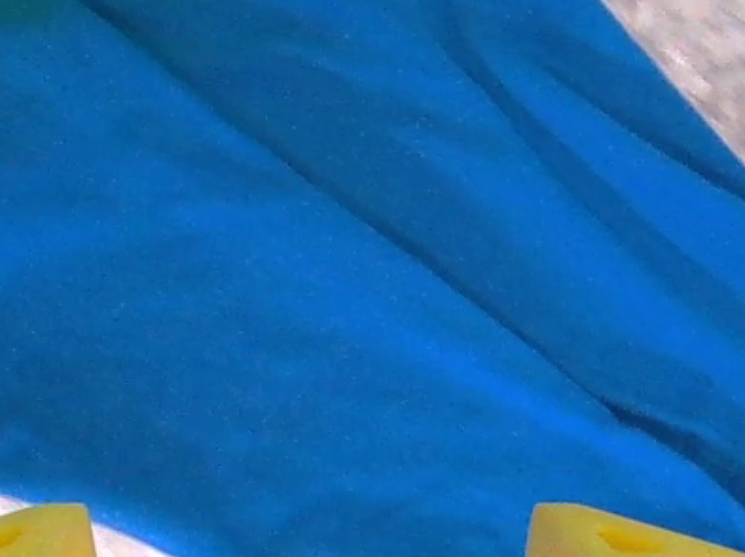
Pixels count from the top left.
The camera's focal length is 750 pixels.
> Fingertips: closer than 22 cm to the blue cloth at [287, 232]? Reply YES or NO.
YES
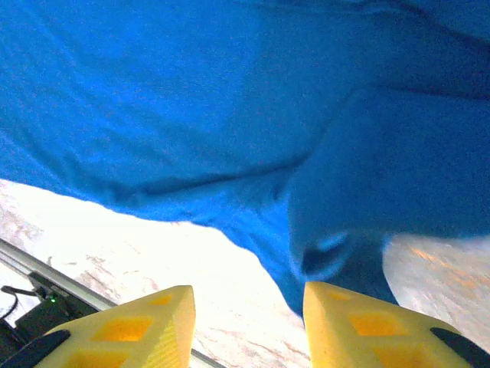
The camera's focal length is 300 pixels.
> Fingertips: closer than 5 cm to the blue cloth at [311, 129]? Reply YES or NO.
NO
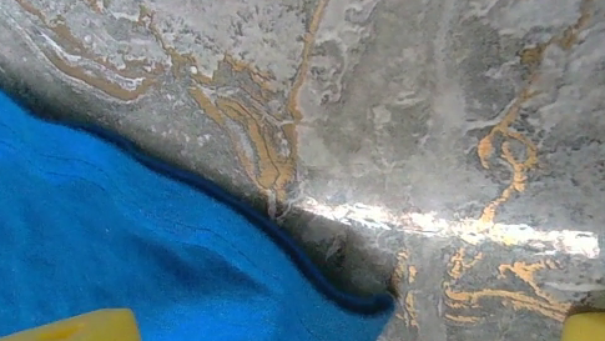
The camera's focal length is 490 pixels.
> Fingertips: closer than 22 cm to the blue cloth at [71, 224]? Reply YES or NO.
YES
